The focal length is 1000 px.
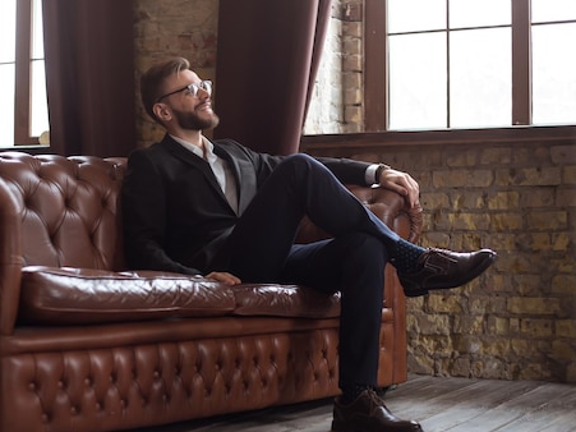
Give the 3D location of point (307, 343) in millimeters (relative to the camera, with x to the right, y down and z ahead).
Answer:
(64, 422, 3335)

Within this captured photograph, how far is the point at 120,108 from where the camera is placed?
4795 millimetres

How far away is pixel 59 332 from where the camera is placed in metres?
2.56

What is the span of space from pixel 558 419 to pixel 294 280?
0.96 metres

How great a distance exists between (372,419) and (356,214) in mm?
648

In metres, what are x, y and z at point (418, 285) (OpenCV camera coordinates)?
(0.40, 0.21, 3.07)

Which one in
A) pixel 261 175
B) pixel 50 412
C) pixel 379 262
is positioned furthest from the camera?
pixel 261 175

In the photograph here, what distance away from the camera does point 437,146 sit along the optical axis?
13.9 ft

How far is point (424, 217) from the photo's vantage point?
433cm

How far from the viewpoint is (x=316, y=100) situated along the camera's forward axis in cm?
457

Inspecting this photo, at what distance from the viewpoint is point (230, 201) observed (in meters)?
3.59

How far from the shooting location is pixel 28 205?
10.8ft

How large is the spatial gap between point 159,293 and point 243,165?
3.19ft

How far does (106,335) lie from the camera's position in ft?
8.78

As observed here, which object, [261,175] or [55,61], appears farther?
[55,61]

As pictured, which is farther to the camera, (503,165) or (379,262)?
(503,165)

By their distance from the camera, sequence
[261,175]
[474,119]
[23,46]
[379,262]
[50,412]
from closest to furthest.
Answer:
[50,412] → [379,262] → [261,175] → [474,119] → [23,46]

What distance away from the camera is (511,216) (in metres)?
4.18

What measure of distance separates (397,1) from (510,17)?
0.54m

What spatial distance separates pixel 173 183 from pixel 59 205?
0.39 m

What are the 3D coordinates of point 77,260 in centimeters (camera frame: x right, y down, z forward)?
(-71, 15, 338)

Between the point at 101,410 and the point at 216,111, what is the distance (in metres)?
2.13

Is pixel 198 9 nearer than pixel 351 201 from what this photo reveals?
No
